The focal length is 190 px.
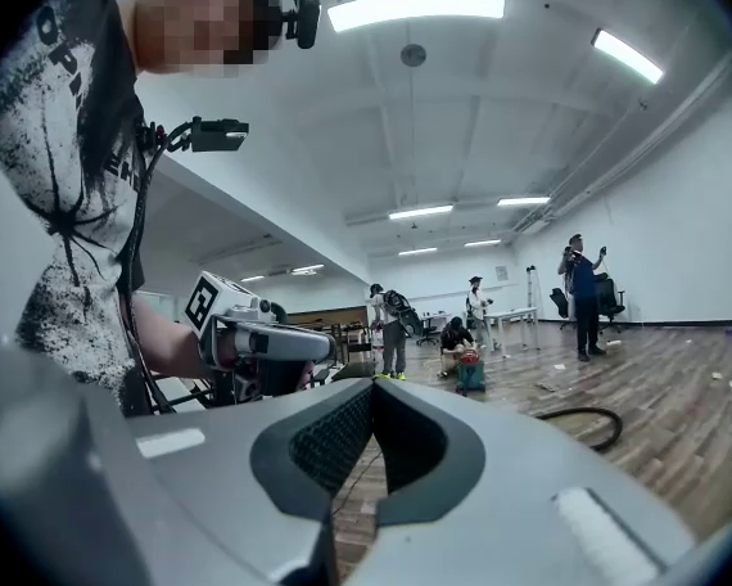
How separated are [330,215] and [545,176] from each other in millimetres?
5071

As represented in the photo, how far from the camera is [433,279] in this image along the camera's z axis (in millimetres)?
5952

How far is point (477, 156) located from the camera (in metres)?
2.88

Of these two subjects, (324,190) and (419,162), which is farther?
(324,190)

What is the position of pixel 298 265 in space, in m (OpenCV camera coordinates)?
(-2.330, -0.944, 6.518)

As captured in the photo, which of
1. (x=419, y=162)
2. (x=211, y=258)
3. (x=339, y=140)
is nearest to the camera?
(x=339, y=140)

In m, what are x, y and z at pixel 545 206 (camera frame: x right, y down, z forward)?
(4.441, -2.150, 3.480)

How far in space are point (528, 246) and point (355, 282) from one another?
5804 mm

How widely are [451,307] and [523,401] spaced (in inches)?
179.33

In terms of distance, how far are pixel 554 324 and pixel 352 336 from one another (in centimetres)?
555.9

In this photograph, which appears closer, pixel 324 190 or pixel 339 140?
pixel 339 140

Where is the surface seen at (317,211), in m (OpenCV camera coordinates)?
(-0.893, -1.488, 3.363)

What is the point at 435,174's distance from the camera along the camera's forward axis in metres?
3.44

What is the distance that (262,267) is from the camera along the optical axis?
683.1 cm

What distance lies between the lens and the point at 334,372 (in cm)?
325.5

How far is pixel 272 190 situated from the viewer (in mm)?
2129

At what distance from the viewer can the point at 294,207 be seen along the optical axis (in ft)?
8.53

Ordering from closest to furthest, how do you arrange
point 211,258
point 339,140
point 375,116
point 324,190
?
point 375,116
point 339,140
point 324,190
point 211,258

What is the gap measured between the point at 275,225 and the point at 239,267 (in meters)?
5.71

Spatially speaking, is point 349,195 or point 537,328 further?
point 349,195

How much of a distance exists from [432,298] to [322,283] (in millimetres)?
3634

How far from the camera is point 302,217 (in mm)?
2801

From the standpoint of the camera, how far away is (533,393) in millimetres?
1483
